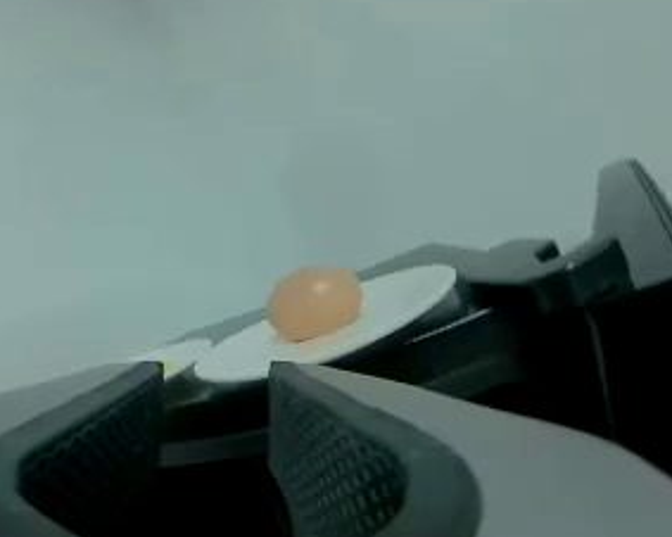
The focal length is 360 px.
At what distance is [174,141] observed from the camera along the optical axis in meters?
0.894

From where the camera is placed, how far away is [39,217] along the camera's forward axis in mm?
561

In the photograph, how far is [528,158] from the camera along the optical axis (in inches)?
28.15

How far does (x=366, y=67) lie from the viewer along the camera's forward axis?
77.9 centimetres

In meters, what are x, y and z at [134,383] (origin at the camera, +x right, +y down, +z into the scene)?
(-0.054, 0.035, 0.091)

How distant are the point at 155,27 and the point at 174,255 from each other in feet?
2.681

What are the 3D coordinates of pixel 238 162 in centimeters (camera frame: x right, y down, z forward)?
(-27.5, -30.5, 99.0)

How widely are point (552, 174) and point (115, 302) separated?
933 mm

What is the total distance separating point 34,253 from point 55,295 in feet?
0.319

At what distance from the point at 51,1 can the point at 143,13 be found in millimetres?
341

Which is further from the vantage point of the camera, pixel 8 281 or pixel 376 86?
pixel 376 86

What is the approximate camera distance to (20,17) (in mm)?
546

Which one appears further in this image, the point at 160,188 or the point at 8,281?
the point at 160,188

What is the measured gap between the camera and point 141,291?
0.721 m

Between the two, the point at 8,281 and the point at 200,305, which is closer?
the point at 8,281

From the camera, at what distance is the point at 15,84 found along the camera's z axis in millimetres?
536

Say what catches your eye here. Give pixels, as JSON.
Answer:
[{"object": "orange food plate", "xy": [317, 300]}]

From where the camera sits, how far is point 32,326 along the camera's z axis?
0.521 m
